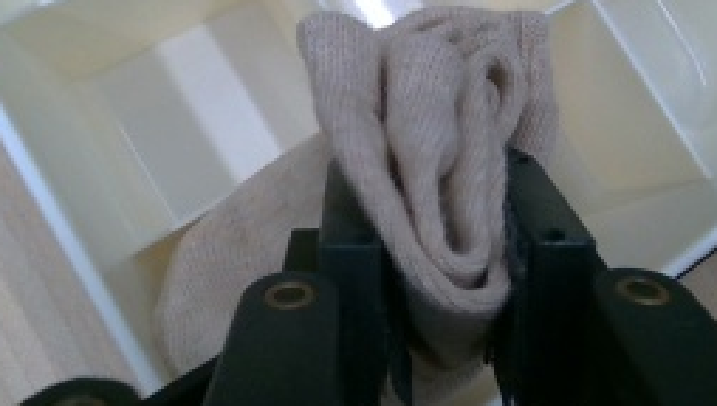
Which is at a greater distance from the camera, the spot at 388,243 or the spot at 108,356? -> spot at 108,356
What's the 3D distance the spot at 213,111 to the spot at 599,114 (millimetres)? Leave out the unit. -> 113
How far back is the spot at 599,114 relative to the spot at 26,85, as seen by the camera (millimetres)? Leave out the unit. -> 46
